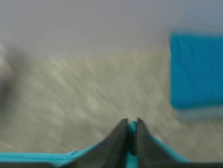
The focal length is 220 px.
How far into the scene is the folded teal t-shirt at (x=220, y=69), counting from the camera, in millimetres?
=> 501
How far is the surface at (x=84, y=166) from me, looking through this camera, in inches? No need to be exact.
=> 3
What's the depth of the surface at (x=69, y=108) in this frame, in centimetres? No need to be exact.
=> 64
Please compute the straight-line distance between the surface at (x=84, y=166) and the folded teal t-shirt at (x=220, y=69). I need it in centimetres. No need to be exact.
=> 51
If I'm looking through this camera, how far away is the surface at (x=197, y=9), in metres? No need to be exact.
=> 0.51
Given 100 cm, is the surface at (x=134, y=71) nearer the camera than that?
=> yes
